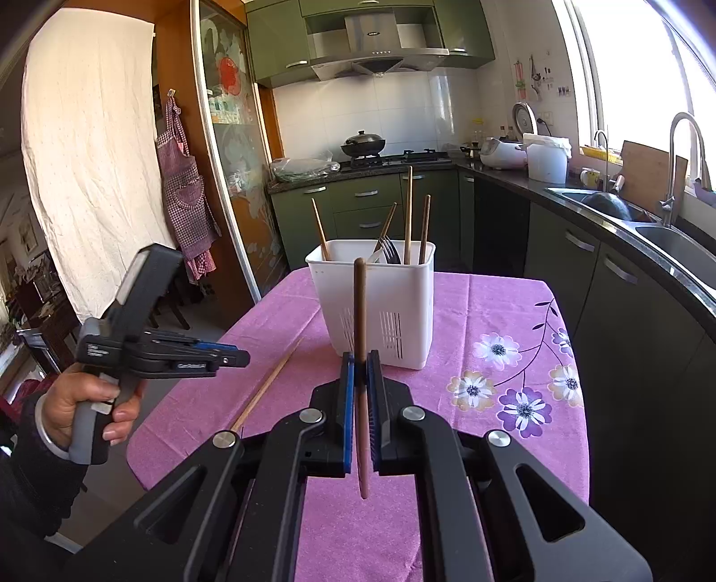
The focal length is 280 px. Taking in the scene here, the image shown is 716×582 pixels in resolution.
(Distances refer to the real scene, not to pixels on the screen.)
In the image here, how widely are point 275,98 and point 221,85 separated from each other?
2.779 feet

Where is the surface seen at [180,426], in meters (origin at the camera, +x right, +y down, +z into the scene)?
(-0.250, 0.187, 0.303)

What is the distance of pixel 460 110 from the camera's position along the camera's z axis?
1.802 metres

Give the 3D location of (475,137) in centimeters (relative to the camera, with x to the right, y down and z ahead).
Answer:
(98.4, -129.6, 184.5)

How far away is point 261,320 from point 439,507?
1.647 ft

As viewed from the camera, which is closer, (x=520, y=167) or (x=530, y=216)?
(x=530, y=216)

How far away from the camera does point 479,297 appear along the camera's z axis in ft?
1.498

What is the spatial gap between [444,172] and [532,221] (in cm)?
92.0

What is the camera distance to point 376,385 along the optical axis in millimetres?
93

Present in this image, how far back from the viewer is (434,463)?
0.057m

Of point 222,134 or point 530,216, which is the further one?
point 222,134

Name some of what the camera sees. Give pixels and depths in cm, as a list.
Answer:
- dark brown chopstick (360,309): 12.0 cm
- fork (388,253): 32.3 cm

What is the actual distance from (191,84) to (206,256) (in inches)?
37.46

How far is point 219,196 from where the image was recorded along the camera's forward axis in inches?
45.86

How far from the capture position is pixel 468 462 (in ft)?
0.208

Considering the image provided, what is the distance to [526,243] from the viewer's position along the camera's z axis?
0.928m

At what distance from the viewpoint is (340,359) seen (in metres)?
0.388

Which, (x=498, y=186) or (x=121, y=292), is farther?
(x=498, y=186)
